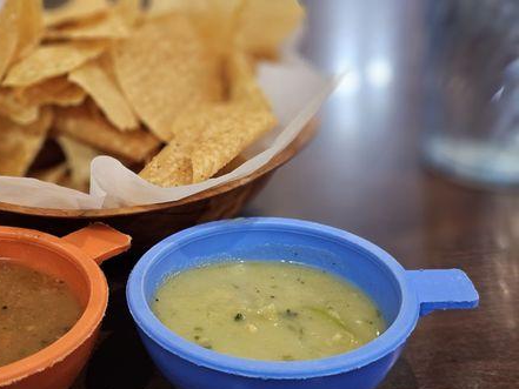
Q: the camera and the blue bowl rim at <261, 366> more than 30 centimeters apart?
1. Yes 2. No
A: 1. Yes
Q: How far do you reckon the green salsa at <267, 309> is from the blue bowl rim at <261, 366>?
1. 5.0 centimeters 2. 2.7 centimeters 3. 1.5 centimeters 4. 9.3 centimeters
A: 1. 5.0 centimeters
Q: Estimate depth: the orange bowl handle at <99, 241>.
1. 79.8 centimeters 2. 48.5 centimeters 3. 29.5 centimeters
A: 2. 48.5 centimeters
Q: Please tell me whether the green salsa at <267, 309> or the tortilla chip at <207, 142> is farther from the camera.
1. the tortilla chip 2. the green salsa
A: 1. the tortilla chip
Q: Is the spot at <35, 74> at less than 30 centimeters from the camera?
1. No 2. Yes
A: 1. No
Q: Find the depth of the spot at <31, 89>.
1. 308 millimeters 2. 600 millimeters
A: 2. 600 millimeters
